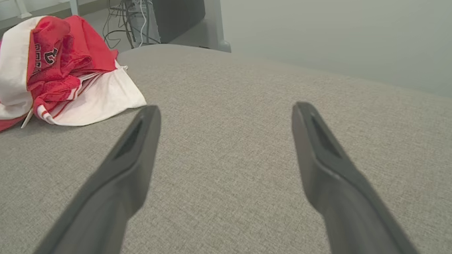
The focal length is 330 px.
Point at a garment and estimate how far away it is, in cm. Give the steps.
Location: (54, 77)
Opposite edges: (38, 17), (53, 123)
Size in pixels = sqrt((53 - 38)**2 + (123 - 17)**2) = 107 px
True size ~ 13.2 cm
Distance from the camera = focal length * true size / size in pixels = 330 * 13.2 / 107 = 40.7 cm
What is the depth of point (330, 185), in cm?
7.6
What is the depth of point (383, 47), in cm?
69.8
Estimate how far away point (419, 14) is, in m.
0.628
